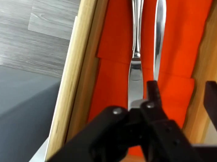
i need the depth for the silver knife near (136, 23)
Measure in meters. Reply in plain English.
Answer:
Its depth is about 0.278m.
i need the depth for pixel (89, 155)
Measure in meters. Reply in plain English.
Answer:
Its depth is about 0.091m.
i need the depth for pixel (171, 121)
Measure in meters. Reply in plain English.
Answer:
Its depth is about 0.101m.
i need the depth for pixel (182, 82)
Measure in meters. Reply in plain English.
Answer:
Its depth is about 0.290m.
